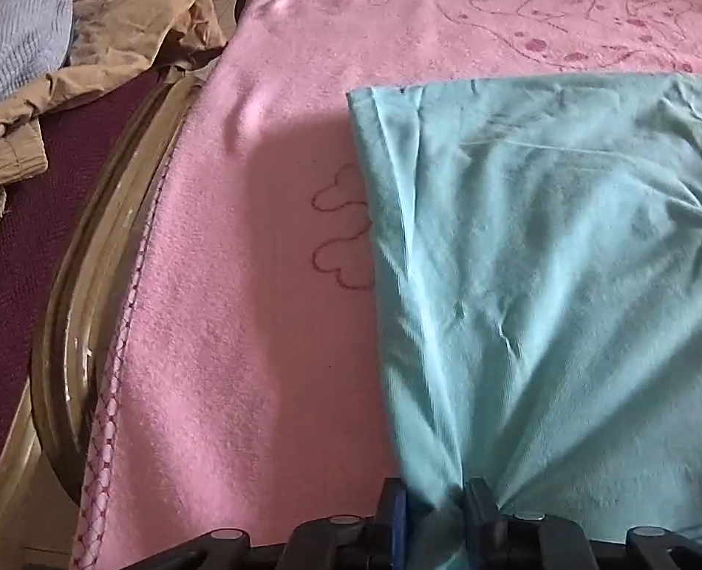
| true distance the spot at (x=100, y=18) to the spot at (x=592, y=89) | 29.7 cm. |
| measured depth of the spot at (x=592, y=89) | 26.5 cm. |
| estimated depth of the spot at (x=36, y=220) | 23.0 cm. |
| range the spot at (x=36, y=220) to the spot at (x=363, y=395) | 17.5 cm. |
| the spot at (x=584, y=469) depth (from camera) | 14.3 cm. |
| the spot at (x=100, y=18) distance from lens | 29.4 cm. |
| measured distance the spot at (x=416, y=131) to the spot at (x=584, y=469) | 17.0 cm. |
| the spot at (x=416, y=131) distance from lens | 25.0 cm. |
